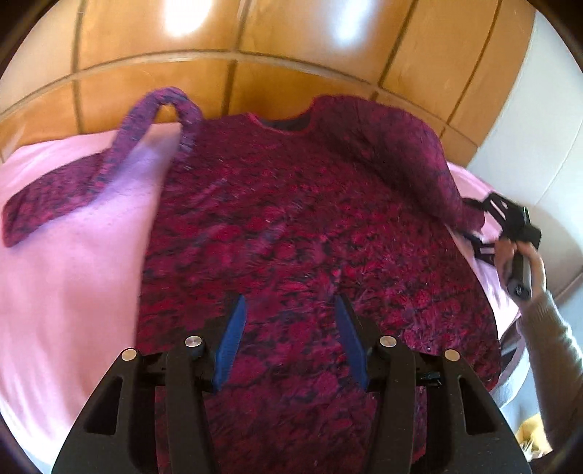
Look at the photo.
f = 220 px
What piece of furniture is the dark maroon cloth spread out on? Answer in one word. Bed
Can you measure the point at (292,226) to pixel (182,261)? about 4.1 inches
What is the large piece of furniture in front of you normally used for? Sleeping or resting
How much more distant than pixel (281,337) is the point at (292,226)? about 2.5 inches
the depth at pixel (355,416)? about 4.4 inches
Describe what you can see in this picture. A dark maroon patterned cloth is spread over a bed with a pink sheet and a wooden headboard, with black gripper fingers at the bottom edge and a hand holding another black gripper at the right.
